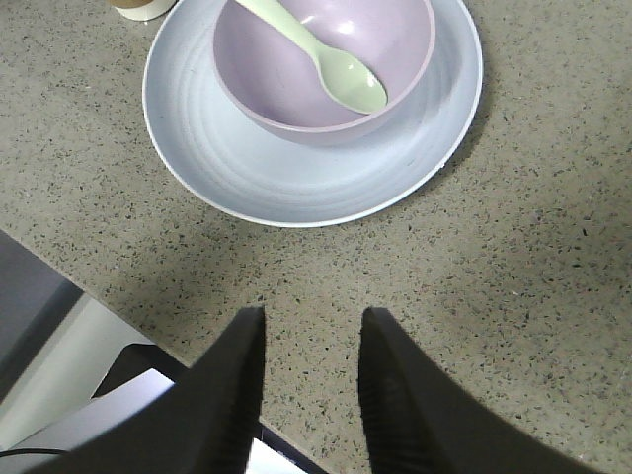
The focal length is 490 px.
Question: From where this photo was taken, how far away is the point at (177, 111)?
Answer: That's 0.326 metres.

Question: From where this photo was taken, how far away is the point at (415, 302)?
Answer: That's 0.276 metres.

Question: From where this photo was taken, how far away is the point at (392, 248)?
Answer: That's 0.289 metres.

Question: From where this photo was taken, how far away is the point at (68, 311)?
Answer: That's 1.179 metres.

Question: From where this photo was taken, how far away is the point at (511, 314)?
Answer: That's 0.268 metres.

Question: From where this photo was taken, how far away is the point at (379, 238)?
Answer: That's 0.292 metres.

